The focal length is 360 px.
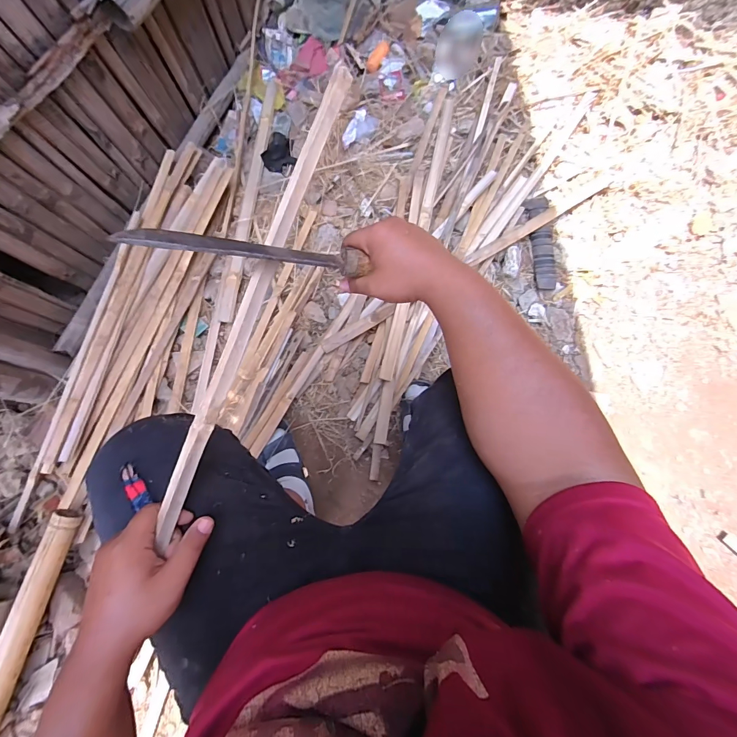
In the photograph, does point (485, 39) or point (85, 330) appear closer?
point (85, 330)

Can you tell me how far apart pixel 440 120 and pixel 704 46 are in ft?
2.62

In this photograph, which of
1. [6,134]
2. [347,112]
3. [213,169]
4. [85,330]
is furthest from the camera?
[347,112]

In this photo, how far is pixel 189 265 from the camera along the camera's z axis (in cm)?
85.1

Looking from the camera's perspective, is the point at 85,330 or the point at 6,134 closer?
the point at 6,134

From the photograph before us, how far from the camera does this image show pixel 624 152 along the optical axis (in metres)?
0.91

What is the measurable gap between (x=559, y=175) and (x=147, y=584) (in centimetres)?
112.9

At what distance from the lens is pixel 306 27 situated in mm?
1067

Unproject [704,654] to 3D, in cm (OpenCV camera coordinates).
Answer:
(18.0, 15.3, 19.3)

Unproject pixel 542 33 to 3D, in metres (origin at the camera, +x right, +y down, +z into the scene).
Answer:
(0.505, -0.971, 1.047)

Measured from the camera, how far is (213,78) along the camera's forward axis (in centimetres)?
102.6

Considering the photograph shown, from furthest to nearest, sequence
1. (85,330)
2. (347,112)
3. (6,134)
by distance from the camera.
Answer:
1. (347,112)
2. (85,330)
3. (6,134)

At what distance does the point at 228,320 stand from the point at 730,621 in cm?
89.6

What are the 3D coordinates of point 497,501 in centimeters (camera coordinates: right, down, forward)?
(13.0, 13.4, 36.5)

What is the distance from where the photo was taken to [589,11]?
3.395 feet

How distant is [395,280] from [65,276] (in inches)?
32.44

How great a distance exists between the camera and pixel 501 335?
32.3cm

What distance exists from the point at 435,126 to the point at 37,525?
1.31 meters

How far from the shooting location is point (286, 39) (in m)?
1.08

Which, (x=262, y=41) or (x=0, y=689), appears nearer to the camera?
(x=0, y=689)

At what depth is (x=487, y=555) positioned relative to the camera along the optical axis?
1.186 feet

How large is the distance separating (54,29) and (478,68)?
3.291 feet

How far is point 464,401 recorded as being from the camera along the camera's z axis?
13.78 inches
